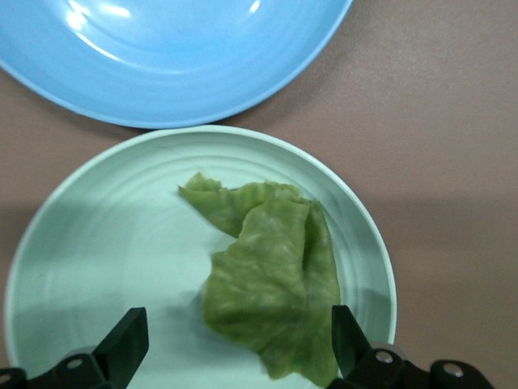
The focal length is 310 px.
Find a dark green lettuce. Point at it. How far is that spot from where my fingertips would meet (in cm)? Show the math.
Where the fingertips would meet: pixel (240, 309), depth ~ 16.4 cm
Dark green lettuce: pixel (271, 284), depth ~ 18.0 cm
Forward = object depth - fingertip depth = 18.0 - 16.4 = 1.6 cm
Right of the fingertips ~ 1.7 cm
Down from the fingertips ~ -0.9 cm
Distance = sqrt(forward**2 + right**2 + down**2) = sqrt(1.6**2 + 1.7**2 + (-0.9)**2) = 2.5 cm
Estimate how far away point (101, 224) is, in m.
0.18
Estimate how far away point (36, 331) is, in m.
0.17
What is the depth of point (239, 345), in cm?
20.3
